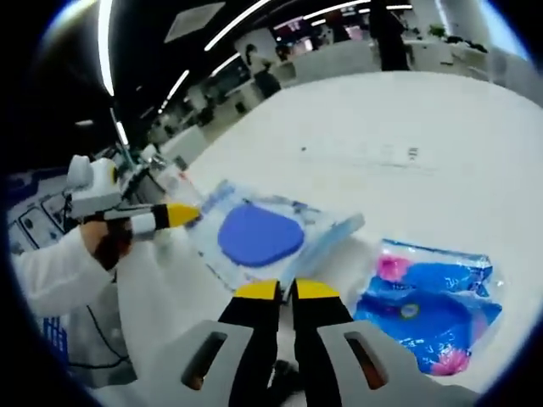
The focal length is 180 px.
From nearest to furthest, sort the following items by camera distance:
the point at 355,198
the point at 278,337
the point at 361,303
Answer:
the point at 361,303 < the point at 278,337 < the point at 355,198

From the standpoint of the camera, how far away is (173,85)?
11.887 feet

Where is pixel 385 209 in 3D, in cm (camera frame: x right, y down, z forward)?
(11.7, 1.2, 17.7)

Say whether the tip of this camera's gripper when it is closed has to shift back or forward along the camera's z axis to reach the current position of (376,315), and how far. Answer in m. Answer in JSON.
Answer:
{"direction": "back", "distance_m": 0.021}

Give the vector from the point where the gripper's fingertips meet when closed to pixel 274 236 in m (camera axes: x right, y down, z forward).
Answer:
(-0.018, -0.018, 0.043)

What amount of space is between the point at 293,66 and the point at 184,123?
3.854 metres

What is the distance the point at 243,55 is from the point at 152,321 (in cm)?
533.3

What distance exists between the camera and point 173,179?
308 mm

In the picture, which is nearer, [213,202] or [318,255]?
[318,255]

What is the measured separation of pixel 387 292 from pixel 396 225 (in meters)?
0.085

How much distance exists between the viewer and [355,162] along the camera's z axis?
0.249 meters

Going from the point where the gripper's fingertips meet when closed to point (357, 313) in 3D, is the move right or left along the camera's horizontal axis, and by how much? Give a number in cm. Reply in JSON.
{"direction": "right", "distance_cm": 5.1}

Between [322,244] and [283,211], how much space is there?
7.7cm

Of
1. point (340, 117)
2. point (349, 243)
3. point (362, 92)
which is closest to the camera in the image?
point (349, 243)

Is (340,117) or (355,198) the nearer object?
(355,198)

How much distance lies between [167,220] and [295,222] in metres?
0.158

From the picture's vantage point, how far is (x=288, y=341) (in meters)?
0.128

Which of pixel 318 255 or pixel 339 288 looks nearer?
pixel 318 255

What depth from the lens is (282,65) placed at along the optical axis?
1983 mm

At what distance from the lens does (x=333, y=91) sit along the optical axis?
52.1cm

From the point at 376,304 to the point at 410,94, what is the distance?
48.5 centimetres

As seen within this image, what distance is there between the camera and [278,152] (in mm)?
373

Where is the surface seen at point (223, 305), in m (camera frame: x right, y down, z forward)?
(-0.071, 0.132, 0.183)

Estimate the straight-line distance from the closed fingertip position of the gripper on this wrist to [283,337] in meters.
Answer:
0.078

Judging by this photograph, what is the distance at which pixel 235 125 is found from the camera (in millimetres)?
731

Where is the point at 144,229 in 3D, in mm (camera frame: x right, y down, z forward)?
(-157, 36, 161)

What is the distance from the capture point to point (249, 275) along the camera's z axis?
0.151 meters
